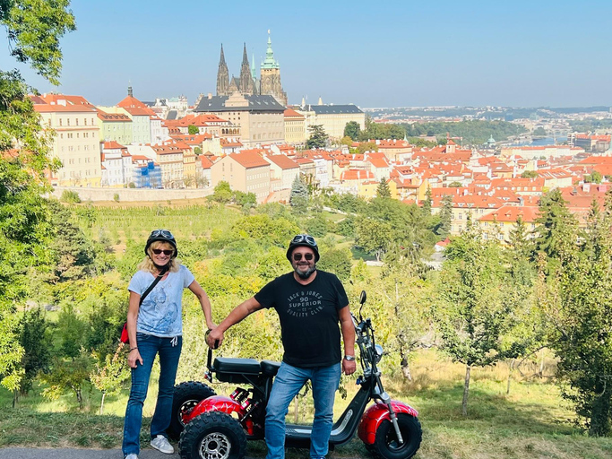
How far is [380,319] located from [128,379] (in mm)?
8124

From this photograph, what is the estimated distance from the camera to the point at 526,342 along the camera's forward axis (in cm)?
1651

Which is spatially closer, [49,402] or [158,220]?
[49,402]

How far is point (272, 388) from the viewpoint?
488 cm

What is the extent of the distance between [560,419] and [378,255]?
48926 millimetres

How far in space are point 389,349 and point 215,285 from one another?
62.3 feet

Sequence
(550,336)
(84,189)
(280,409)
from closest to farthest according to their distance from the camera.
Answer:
(280,409), (550,336), (84,189)

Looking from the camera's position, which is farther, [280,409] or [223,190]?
[223,190]

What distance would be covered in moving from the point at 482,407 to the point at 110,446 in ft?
40.5

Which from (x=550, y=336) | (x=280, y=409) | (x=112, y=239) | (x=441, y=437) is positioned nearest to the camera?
(x=280, y=409)

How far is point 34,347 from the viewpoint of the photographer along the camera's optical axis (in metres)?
17.8

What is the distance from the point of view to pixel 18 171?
11.2 metres

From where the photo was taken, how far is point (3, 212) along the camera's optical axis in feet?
36.0

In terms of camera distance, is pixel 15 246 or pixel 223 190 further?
pixel 223 190

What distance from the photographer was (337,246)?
64.8 metres

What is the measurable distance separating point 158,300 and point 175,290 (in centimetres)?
14

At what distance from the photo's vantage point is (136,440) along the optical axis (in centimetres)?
499

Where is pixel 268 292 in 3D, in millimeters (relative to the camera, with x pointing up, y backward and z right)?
(-431, -4762, -257)

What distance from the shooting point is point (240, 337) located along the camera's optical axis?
823 inches

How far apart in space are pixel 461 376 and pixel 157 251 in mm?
17826

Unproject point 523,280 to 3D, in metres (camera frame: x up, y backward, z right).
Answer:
(-2.93, -40.58, 12.58)

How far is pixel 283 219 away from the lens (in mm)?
66162

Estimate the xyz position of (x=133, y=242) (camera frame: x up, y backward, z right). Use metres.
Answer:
(-1.02, -54.35, -13.51)
